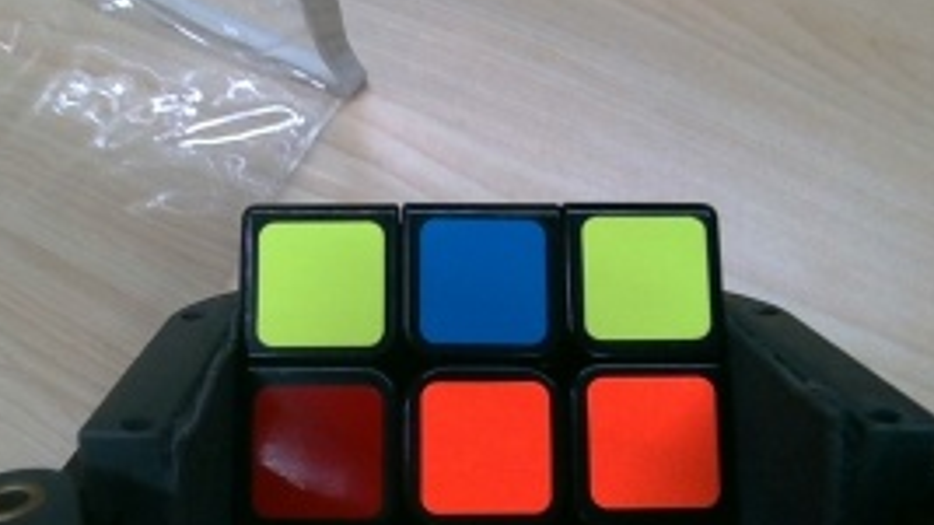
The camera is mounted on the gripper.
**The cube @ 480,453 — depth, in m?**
roughly 0.084 meters

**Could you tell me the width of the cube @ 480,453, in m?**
roughly 0.014 meters

